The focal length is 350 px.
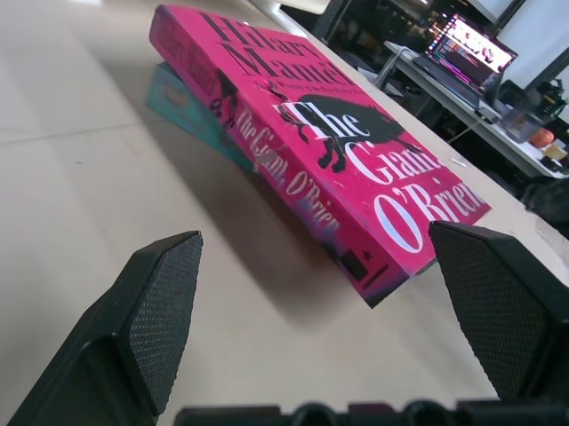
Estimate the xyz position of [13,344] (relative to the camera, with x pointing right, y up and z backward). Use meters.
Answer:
(-0.091, -0.044, -0.116)

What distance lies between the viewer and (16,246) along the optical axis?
0.455 ft

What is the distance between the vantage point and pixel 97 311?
0.063 m

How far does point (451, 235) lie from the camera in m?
0.094

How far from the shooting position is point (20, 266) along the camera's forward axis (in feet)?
0.441

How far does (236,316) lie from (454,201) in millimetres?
168

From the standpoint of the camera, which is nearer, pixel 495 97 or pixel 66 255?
pixel 66 255

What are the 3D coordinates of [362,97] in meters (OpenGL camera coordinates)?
(0.067, 0.102, -0.301)

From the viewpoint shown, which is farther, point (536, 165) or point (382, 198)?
point (536, 165)

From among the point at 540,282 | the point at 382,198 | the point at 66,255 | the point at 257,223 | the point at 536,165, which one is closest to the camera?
the point at 540,282

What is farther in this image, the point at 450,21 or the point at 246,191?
the point at 450,21

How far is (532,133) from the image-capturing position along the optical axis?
1198mm

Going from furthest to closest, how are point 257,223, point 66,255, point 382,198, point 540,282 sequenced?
point 257,223, point 382,198, point 66,255, point 540,282

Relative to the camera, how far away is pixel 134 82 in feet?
0.866

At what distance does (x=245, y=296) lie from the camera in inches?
7.02

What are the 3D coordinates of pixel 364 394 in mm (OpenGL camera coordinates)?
(39, -89, -172)

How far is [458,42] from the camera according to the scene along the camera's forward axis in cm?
136.4

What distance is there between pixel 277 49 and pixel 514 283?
0.252 m

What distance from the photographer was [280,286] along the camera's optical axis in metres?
0.194

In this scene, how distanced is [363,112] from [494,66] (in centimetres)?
139.7

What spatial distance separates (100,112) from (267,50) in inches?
4.86

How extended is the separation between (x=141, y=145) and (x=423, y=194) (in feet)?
0.591

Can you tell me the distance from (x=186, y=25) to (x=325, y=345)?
0.685ft
